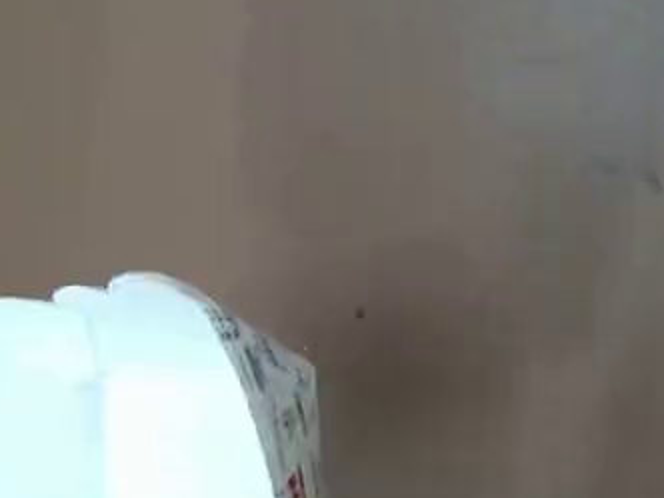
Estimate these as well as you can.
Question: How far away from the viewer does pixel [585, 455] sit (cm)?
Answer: 23.5 cm

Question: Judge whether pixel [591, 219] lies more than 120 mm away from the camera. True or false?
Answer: True

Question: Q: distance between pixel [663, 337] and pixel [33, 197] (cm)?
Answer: 23.4 cm

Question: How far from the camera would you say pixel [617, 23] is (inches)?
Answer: 8.7 in

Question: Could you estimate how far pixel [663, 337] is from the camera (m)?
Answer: 0.223 m

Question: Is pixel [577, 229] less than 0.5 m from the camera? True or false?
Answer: True

